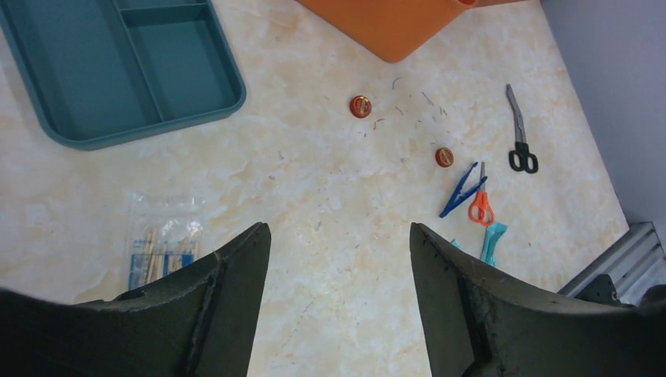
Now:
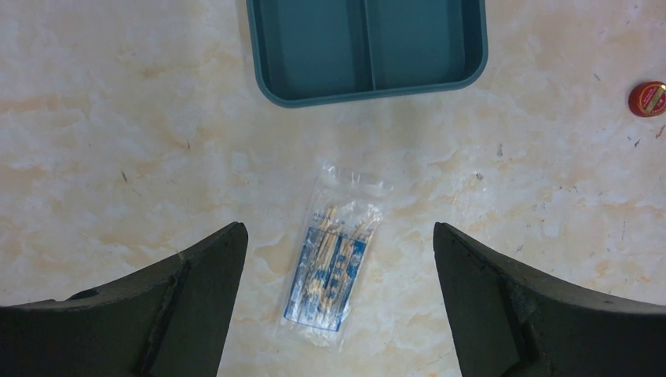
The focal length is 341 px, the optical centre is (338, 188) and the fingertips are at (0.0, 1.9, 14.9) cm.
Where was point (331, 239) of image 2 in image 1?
[158, 259]
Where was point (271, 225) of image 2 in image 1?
[89, 267]
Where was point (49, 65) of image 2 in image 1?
out of view
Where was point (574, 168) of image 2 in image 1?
[334, 158]
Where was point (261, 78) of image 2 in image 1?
[47, 126]
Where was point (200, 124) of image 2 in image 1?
out of view
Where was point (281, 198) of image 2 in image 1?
[95, 238]
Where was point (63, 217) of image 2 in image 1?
out of view
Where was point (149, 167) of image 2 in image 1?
out of view
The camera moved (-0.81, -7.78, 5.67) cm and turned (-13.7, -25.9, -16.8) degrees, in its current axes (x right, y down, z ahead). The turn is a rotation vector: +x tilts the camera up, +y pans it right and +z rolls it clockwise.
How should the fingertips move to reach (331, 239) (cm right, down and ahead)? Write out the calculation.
In image 1: (158, 259)
Lens distortion: small
With the camera's turn undone = (158, 259) rotated by (13.7, 25.9, 16.8) degrees = (326, 146)
Parallax in y = 146 - 239 = -93 px
Pixels from centre = 146 - 188 = -42 px
Depth = (focal length · move down - pixels from centre · move ahead) / parallax = (341 · (-7.78) - (-42) · 5.67) / (-93) = (-2652.98 - (-238.14)) / (-93) = -2414.84 / (-93) = 26.0 cm
Right of the camera = (x - centre x) · depth / focal length = (331 - 338) · 26.0 / 341 = -0.5 cm
Down from the camera = (y - centre y) · depth / focal length = (239 - 188) · 26.0 / 341 = 3.9 cm
Offset = (right, down, depth) - fingertips = (-0.5, 3.9, 26.0) - (0.0, 1.9, 14.9) = (-0.5, 2.0, 11.1) cm
If I closed now, would that point be between the fingertips? no
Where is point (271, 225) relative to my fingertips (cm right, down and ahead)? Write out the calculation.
In image 1: (89, 267)
Lens distortion: small
With the camera's turn undone = (89, 267) rotated by (13.7, 25.9, 16.8) degrees = (277, 136)
Parallax in y = 136 - 225 = -89 px
Pixels from centre = 136 - 188 = -52 px
Depth = (focal length · move down - pixels from centre · move ahead) / parallax = (341 · (-7.78) - (-52) · 5.67) / (-89) = (-2652.98 - (-294.84)) / (-89) = -2358.14 / (-89) = 26.5 cm
Right of the camera = (x - centre x) · depth / focal length = (271 - 338) · 26.5 / 341 = -5.2 cm
Down from the camera = (y - centre y) · depth / focal length = (225 - 188) · 26.5 / 341 = 2.9 cm
Offset = (right, down, depth) - fingertips = (-5.2, 2.9, 26.5) - (0.0, 1.9, 14.9) = (-5.2, 1.0, 11.6) cm
If I closed now, would that point be between the fingertips? no
